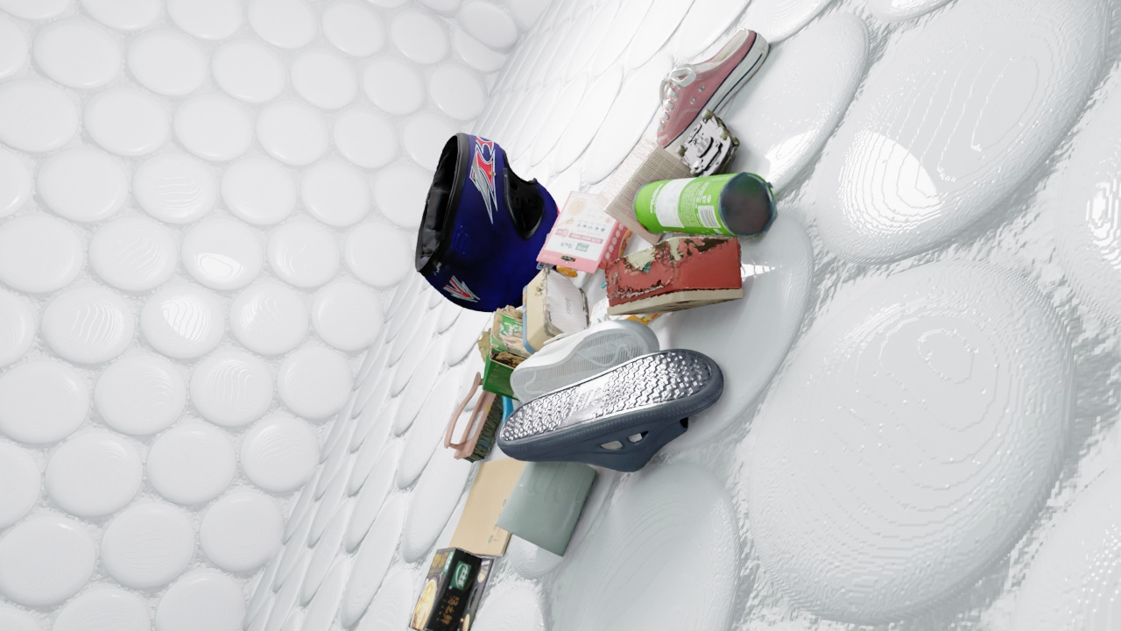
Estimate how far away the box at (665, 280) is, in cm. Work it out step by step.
Edges: (605, 278), (741, 269)
Real size ≈ 14.8 cm
Size in the image = √((741 - 605)² + (278 - 269)²) = 136 px
Focal length ≈ 800 px
Depth = focal length × real size / size in the image = 800 × 14.8 / 136 = 87.1 cm
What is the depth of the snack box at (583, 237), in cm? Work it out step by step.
Edges: (595, 195), (558, 270)
Real size ≈ 12.6 cm
Size in the image = √((595 - 558)² + (270 - 195)²) = 84 px
Depth = focal length × real size / size in the image = 800 × 12.6 / 84 = 120.0 cm
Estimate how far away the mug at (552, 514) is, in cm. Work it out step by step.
Edges: (577, 462), (539, 547)
Real size ≈ 10.7 cm
Size in the image = √((577 - 539)² + (547 - 462)²) = 93 px
Depth = focal length × real size / size in the image = 800 × 10.7 / 93 = 92.0 cm
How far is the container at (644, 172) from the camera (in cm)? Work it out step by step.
Edges: (674, 154), (622, 225)
Real size ≈ 11.9 cm
Size in the image = √((674 - 622)² + (225 - 154)²) = 88 px
Depth = focal length × real size / size in the image = 800 × 11.9 / 88 = 108.2 cm
